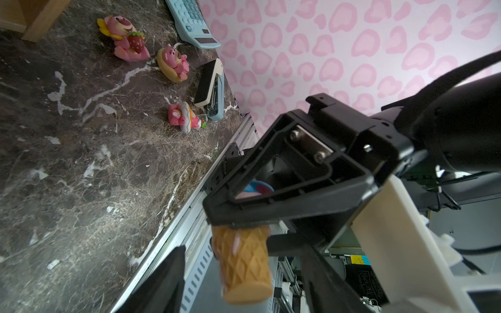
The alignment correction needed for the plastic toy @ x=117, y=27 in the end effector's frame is 176 millimetres to the left and 127 millimetres up.
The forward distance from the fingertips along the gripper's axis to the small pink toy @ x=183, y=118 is 247 millimetres.
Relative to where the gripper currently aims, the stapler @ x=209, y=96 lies 80 millimetres to the left and 21 millimetres up.
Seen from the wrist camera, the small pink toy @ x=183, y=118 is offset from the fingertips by 110 millimetres to the left.
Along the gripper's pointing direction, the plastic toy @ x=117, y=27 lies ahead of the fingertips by 230 millimetres.
